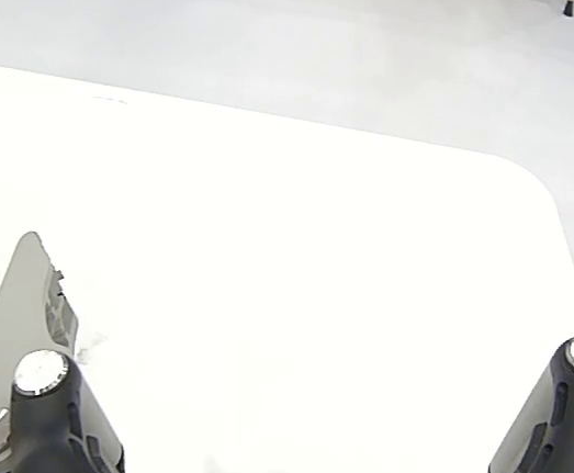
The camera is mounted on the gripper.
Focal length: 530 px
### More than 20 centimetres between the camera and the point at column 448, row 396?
Yes

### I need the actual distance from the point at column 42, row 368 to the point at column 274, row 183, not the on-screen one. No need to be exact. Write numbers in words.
Thirty centimetres

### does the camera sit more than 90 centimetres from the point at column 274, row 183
No

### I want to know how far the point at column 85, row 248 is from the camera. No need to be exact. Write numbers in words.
Thirty-three centimetres

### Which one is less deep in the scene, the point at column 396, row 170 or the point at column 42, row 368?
The point at column 42, row 368

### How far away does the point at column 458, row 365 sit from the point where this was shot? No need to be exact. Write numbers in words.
Thirty centimetres

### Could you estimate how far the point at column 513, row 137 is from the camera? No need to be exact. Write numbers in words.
One hundred fifty-seven centimetres

